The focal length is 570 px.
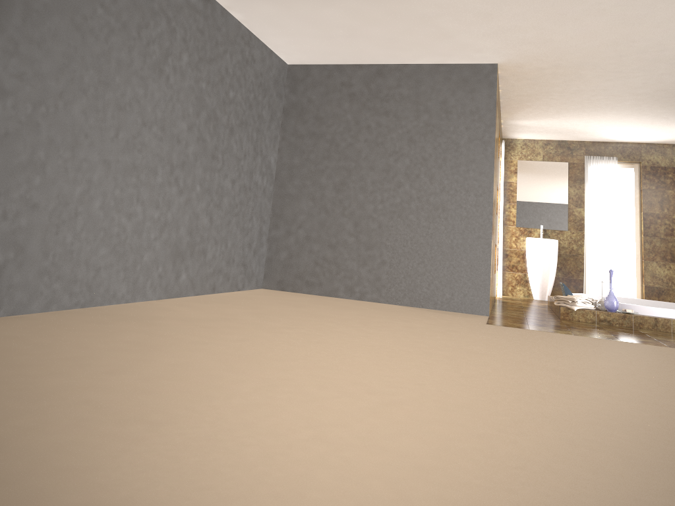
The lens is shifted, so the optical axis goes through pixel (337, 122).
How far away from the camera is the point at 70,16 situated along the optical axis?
3350mm

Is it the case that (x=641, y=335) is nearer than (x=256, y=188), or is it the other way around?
(x=641, y=335)

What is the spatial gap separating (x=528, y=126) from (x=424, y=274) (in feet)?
12.3

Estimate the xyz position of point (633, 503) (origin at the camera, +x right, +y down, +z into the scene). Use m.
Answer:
(0.69, 0.88, 1.32)

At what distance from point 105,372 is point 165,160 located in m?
2.39

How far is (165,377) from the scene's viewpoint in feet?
6.71

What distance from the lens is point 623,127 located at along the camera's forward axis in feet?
26.3

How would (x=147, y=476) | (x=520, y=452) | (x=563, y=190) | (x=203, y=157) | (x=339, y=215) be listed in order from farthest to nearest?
(x=563, y=190), (x=339, y=215), (x=203, y=157), (x=520, y=452), (x=147, y=476)

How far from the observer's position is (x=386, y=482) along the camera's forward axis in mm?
1307

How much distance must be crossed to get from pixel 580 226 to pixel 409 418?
7.84 meters

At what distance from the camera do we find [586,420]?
2002mm

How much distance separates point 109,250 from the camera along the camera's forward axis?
12.2 ft

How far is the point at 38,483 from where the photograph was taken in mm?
1143

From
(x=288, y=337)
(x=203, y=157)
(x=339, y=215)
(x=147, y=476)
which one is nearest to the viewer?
(x=147, y=476)

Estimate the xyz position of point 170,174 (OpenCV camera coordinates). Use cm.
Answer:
(-128, 40, 436)

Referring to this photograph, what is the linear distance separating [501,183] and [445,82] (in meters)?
2.91

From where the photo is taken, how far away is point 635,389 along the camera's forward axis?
2.61m

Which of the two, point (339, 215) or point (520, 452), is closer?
point (520, 452)

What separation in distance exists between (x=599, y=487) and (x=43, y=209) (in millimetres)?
2936

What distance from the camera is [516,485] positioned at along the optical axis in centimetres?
136

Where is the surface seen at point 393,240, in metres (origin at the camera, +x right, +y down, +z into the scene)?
(0.56, 1.20, 5.77)

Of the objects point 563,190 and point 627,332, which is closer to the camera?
point 627,332

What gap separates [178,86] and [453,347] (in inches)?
108
